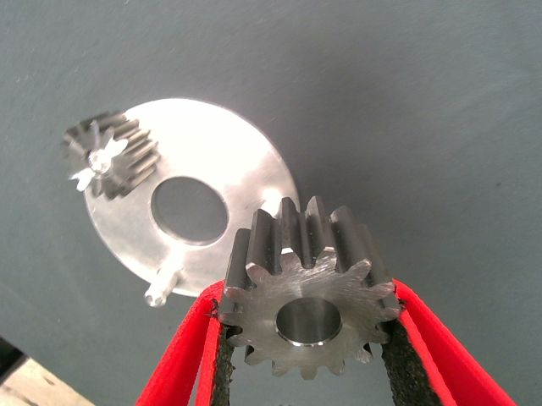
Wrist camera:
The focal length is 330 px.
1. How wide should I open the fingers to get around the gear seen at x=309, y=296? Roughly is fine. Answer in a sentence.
In reality, the gear seen at x=309, y=296 is 38 mm wide.
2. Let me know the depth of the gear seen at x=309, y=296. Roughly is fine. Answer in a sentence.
From the lens, the gear seen at x=309, y=296 is about 72 mm away.
